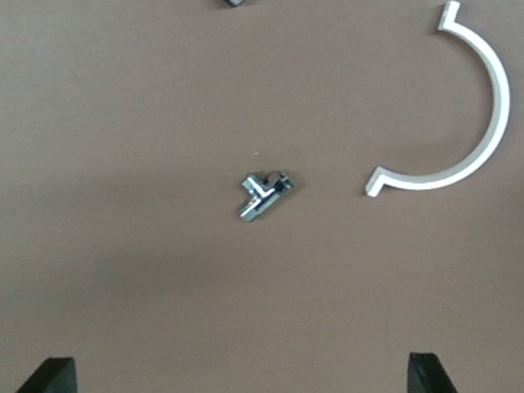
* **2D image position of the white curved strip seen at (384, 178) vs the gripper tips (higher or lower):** higher
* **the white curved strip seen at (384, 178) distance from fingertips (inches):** 15.3
